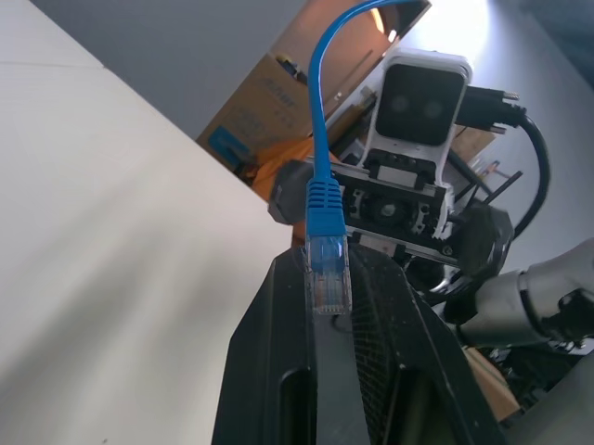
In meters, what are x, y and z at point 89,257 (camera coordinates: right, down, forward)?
(-0.161, 0.026, 0.284)

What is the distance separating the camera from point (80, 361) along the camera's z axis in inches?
8.60

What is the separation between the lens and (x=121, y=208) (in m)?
0.360

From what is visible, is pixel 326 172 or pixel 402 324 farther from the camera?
pixel 326 172

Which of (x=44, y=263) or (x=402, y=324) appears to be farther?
(x=44, y=263)

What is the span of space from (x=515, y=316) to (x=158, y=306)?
28.6 cm

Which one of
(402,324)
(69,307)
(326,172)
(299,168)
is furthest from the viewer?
(69,307)

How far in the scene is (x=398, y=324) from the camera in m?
0.064

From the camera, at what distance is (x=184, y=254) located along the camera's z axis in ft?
1.237

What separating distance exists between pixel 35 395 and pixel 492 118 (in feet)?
0.895

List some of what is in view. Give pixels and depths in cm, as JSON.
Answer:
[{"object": "plug", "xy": [328, 276], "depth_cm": 8.8}]

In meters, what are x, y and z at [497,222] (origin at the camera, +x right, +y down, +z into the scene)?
(0.086, -0.001, 0.156)

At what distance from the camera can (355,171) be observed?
18.9 cm

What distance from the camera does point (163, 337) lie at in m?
0.279

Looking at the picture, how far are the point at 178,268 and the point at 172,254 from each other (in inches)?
0.72

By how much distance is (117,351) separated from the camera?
0.242 metres

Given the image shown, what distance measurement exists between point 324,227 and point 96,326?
0.215 m

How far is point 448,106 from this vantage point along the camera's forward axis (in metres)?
0.182
